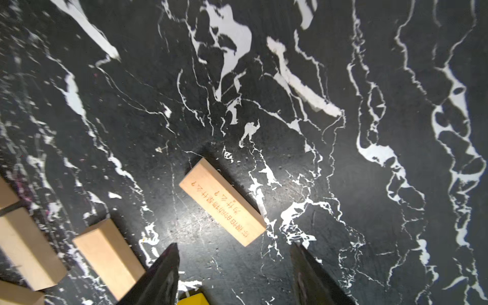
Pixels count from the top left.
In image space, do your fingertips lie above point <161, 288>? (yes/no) Yes.
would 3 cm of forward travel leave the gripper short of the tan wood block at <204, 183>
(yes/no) Yes.
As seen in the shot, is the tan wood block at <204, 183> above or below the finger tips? Above.
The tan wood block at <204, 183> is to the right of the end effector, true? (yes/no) No.
